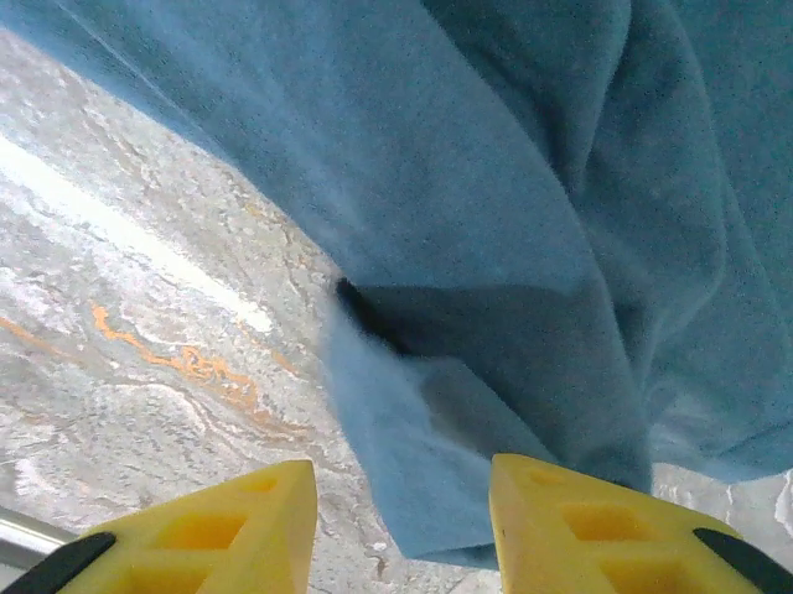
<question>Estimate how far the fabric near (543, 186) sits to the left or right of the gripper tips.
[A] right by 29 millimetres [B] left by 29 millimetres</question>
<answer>A</answer>
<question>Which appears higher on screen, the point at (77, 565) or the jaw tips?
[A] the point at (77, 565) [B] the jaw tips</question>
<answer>B</answer>
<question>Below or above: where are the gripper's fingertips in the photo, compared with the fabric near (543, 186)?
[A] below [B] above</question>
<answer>A</answer>
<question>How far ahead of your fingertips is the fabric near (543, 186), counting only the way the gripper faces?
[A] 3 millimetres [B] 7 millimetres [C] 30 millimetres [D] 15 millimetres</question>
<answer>C</answer>
